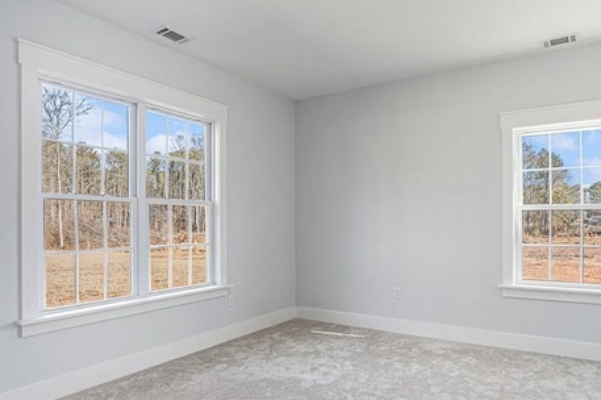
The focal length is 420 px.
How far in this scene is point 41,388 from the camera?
116 inches

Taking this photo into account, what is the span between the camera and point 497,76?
13.6 ft

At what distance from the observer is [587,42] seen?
11.9 ft

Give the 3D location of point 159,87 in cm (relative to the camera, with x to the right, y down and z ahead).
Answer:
(-123, -98, 390)

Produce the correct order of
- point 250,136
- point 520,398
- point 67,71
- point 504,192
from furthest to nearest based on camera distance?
point 250,136
point 504,192
point 67,71
point 520,398

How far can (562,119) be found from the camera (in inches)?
148

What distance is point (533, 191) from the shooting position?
4.01m

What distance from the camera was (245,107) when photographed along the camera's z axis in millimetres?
4830

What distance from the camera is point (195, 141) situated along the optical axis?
173 inches

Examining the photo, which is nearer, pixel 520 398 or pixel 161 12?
pixel 520 398

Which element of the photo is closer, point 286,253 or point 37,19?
point 37,19

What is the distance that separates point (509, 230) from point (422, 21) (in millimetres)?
2103

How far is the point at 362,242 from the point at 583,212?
227cm

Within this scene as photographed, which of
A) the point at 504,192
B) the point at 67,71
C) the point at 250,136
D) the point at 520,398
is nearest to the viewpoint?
the point at 520,398

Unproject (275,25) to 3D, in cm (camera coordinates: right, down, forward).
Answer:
(-19, -139, 351)

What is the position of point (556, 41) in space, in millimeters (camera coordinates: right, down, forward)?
(2233, -1374, 3624)

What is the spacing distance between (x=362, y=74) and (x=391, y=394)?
3.19m

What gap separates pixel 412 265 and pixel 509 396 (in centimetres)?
190

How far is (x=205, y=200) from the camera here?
443 centimetres

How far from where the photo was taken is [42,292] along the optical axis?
310 centimetres

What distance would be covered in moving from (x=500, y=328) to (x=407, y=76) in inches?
110

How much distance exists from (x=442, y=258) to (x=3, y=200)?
12.4ft

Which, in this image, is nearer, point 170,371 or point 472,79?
point 170,371
